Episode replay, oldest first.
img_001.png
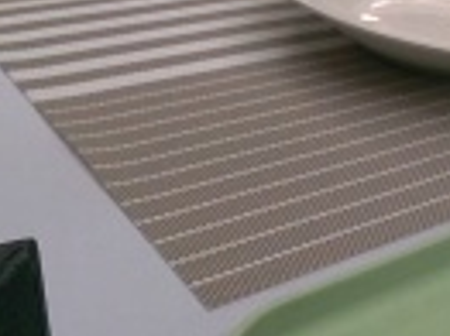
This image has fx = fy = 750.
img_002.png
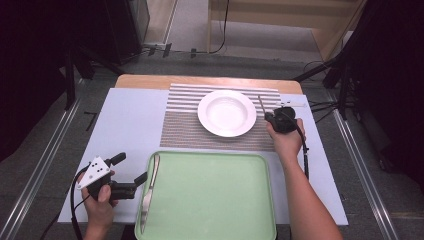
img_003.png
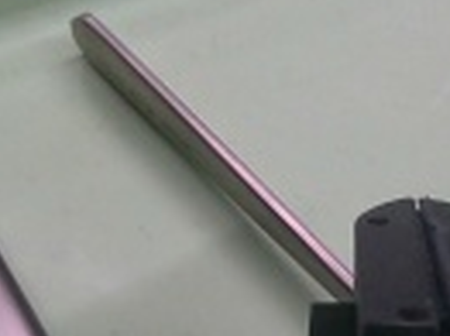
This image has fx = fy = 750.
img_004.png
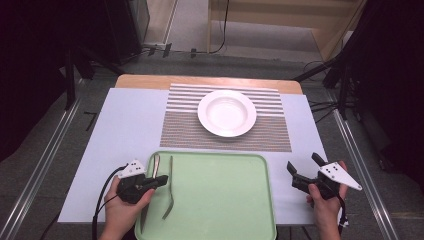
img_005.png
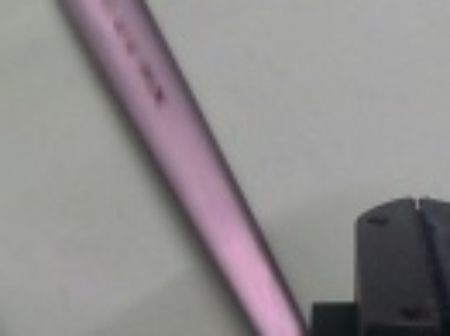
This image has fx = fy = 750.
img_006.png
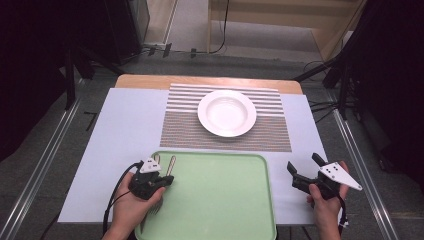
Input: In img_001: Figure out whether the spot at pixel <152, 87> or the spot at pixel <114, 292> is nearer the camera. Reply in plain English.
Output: The spot at pixel <114, 292> is closest.
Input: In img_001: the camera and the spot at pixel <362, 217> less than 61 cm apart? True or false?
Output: True
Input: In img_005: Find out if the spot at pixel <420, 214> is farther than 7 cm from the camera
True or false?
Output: True
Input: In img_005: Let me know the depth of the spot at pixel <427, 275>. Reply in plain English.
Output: Looks like 8.5 cm.
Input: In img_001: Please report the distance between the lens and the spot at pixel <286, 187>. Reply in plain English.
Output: I'd say 28.9 cm.
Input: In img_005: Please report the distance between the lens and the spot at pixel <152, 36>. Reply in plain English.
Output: The depth is 13.7 cm.
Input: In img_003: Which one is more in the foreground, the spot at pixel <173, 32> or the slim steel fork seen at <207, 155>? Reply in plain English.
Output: Should be the slim steel fork seen at <207, 155>.
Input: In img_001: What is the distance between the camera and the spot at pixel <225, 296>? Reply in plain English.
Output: About 23.5 cm from the camera.
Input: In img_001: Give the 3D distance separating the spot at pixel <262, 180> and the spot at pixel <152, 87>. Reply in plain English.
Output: Straight line: 9.1 cm.
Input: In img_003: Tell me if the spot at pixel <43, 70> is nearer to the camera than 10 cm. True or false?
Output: False
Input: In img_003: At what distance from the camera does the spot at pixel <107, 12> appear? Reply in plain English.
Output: About 17.6 cm.
